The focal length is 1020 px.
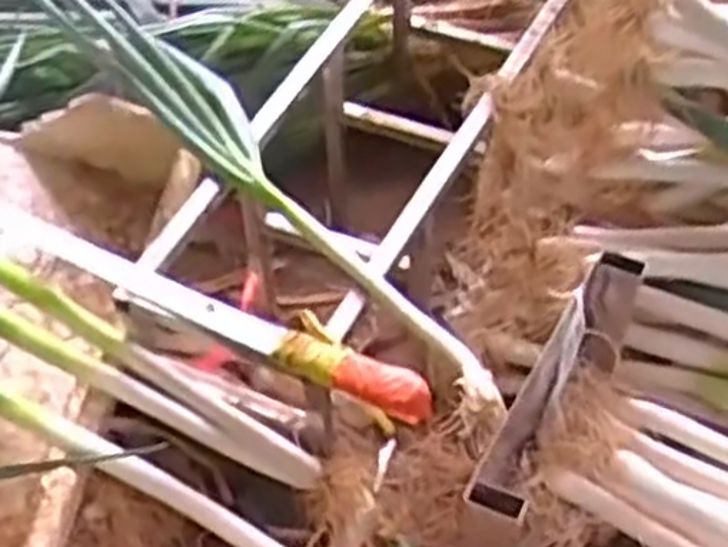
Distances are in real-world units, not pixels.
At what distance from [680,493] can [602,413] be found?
0.093 meters

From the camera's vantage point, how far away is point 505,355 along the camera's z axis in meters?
1.028

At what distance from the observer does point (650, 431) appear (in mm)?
825

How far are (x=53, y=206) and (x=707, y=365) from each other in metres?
0.649

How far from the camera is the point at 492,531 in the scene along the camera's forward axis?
29.78 inches

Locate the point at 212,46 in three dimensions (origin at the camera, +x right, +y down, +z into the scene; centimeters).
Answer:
(-16.9, -25.4, 114.3)

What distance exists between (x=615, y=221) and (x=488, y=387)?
284 mm

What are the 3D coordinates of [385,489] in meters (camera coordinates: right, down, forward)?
(0.022, 0.217, 1.024)

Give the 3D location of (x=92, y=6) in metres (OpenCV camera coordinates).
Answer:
(-0.273, -0.268, 1.030)

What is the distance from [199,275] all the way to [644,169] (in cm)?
54.1

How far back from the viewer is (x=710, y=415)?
88.8 centimetres

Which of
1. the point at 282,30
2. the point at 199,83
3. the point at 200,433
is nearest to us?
the point at 200,433

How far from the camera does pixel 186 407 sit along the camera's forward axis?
0.887 metres

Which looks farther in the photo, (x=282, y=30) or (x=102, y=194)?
(x=282, y=30)

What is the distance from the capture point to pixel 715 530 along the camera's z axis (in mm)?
763

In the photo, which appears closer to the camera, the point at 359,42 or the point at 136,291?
the point at 136,291

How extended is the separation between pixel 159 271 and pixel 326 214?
1.102 feet

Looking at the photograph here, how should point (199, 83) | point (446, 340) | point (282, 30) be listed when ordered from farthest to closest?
point (282, 30) > point (199, 83) > point (446, 340)

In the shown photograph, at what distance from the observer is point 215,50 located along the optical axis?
1.138 metres

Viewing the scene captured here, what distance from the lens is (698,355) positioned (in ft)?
2.921

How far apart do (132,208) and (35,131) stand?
123 millimetres

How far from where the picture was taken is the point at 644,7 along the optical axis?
81.8 centimetres

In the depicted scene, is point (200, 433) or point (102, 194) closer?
point (200, 433)
